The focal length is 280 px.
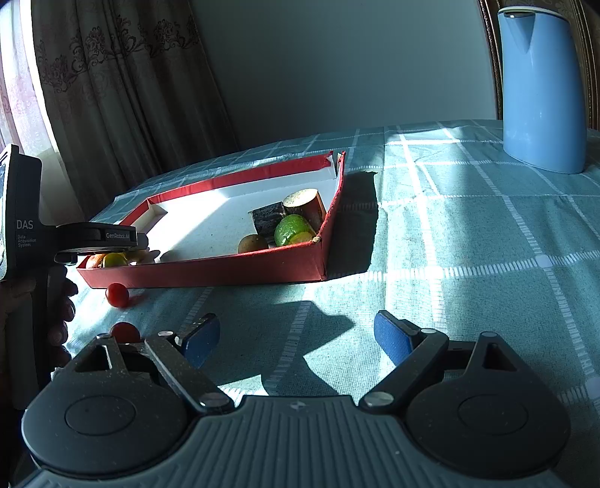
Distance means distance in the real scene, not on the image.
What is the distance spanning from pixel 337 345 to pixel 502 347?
0.327ft

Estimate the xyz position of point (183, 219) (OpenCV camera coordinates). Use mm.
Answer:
(-161, -44, 377)

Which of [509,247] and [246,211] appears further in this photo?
[246,211]

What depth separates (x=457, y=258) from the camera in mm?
183

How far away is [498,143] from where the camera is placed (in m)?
0.354

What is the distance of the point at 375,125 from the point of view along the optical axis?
3.393 ft

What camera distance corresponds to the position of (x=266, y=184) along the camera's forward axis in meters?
0.370

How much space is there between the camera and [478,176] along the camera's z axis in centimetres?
27.4

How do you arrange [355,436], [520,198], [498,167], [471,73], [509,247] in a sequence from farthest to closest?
[471,73], [498,167], [520,198], [509,247], [355,436]

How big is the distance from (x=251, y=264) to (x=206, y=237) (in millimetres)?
130

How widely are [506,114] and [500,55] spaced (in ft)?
1.769

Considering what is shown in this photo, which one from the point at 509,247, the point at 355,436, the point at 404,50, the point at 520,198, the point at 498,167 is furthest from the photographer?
the point at 404,50

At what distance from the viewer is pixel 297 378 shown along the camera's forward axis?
0.142m

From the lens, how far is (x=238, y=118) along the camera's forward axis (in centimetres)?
129.5

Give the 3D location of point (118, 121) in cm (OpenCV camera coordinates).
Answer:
(-66.9, -48.1, 81.6)

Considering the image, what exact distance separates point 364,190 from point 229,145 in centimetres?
123.1

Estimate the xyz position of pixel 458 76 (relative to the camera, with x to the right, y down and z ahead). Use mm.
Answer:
(572, -617, 734)

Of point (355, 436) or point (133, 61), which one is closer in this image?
point (355, 436)

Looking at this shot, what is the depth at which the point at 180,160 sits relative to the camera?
1.094 metres

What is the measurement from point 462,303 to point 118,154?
1137 mm

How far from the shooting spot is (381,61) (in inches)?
33.55

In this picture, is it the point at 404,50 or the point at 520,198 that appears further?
the point at 404,50

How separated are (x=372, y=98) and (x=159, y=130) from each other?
877mm
